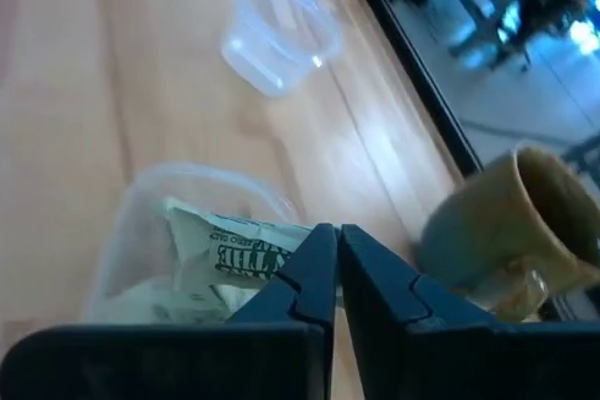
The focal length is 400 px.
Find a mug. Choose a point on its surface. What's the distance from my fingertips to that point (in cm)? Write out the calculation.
Where the fingertips would meet: at (347, 247), depth ≈ 10.9 cm
Mug: at (521, 242), depth ≈ 23.6 cm
Ahead = object depth - fingertip depth = 23.6 - 10.9 = 12.7 cm
Right of the fingertips ≈ 11.6 cm
Down from the fingertips ≈ 1.9 cm
Straight-line distance = √(ahead² + right² + down²) = √(12.7² + 11.6² + 1.9²) = 17.3 cm
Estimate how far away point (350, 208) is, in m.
0.319
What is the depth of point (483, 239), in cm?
25.6
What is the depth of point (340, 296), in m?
0.099
